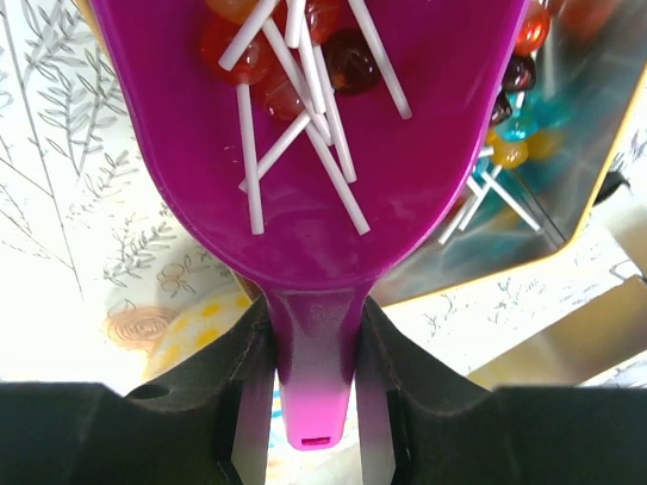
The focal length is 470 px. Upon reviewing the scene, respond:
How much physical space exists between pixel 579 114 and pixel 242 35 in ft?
0.39

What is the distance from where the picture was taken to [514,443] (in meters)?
0.03

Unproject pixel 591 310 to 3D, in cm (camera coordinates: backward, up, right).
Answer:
(-21.2, -3.1, 12.2)

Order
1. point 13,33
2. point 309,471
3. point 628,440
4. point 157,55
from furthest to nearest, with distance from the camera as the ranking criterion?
1. point 309,471
2. point 13,33
3. point 157,55
4. point 628,440

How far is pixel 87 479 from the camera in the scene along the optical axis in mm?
32

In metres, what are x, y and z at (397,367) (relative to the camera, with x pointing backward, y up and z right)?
(-0.087, -0.023, 0.014)

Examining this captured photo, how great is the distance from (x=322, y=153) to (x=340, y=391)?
65mm

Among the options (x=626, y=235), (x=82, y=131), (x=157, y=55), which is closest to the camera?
(x=157, y=55)

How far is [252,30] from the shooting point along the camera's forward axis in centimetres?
7.9

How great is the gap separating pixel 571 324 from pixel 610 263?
0.357ft

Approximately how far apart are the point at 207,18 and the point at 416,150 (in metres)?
0.04

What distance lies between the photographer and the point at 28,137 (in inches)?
5.60

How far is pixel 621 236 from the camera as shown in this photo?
21.5cm

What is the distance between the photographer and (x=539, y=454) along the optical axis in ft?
0.10

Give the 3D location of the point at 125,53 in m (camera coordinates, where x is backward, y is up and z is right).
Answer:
(-0.065, 0.027, -0.028)

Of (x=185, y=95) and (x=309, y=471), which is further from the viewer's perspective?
(x=309, y=471)

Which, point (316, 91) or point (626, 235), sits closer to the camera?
point (316, 91)

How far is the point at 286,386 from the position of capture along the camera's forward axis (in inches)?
4.77

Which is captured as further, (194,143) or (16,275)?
(16,275)

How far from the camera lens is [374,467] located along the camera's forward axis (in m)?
0.08

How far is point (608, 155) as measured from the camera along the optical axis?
0.447 ft

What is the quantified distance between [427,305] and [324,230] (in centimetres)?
19.9

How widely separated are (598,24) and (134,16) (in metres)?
0.12
